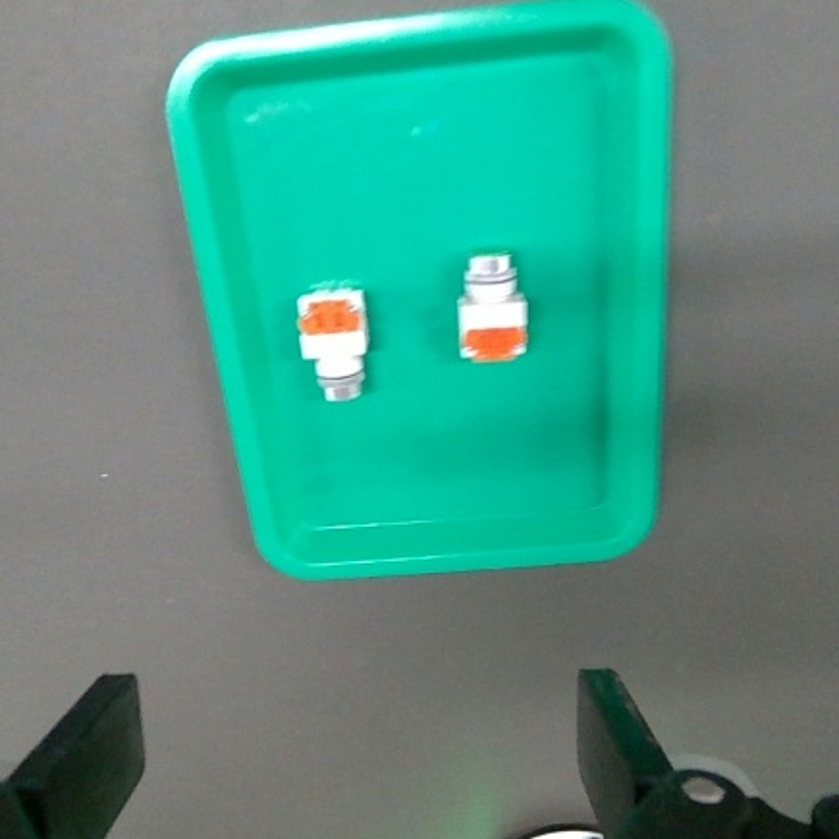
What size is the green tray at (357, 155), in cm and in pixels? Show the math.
Real span: about 33.4 cm
Edge pixels: (412, 18), (467, 568)
Span in pixels = sqrt((467 - 412)^2 + (568 - 18)^2) = 553 px
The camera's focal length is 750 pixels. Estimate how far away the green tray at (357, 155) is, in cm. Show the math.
Depth = focal length * real span / span in pixels = 750 * 33.4 / 553 = 45.3 cm
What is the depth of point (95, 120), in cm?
42.7
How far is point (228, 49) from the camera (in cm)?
39.2
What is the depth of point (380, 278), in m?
0.458
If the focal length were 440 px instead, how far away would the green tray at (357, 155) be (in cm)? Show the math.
Depth = focal length * real span / span in pixels = 440 * 33.4 / 553 = 26.6 cm
